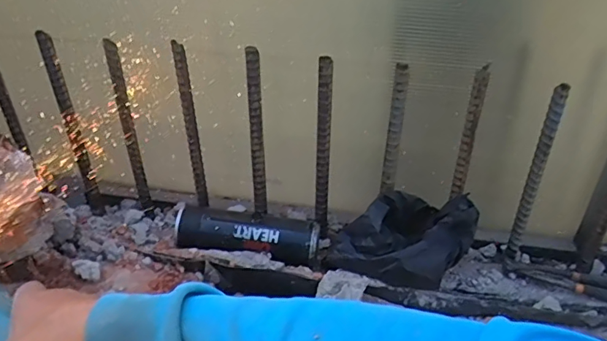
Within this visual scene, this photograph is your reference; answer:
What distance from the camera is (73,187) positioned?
848 mm

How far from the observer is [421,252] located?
2.310 ft

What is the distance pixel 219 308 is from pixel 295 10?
53.3 centimetres

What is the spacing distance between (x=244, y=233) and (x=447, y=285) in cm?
32.4

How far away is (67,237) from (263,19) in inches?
17.86

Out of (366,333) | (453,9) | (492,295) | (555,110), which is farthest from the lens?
(453,9)

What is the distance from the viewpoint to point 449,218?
720 millimetres

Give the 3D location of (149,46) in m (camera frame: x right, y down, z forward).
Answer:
(-0.247, -0.199, 0.782)

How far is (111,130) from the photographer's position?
0.771 m

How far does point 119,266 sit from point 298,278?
0.268m

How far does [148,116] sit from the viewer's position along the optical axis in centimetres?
83.7

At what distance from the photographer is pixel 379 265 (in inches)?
27.58

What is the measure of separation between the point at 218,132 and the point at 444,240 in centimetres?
41.3

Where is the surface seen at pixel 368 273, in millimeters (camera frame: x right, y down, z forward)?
(96, 152, 717)

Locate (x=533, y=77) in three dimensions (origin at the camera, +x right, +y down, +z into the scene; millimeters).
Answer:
(349, -141, 738)

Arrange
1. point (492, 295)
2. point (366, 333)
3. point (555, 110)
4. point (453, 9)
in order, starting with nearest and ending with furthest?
1. point (366, 333)
2. point (555, 110)
3. point (492, 295)
4. point (453, 9)

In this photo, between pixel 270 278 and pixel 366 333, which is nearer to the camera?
pixel 366 333

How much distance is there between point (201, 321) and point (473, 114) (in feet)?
1.635

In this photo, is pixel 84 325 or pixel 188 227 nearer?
pixel 84 325

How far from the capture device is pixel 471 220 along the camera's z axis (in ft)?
2.321

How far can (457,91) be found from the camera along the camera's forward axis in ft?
2.216

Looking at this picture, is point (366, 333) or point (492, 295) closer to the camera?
point (366, 333)

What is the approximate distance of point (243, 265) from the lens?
725 millimetres
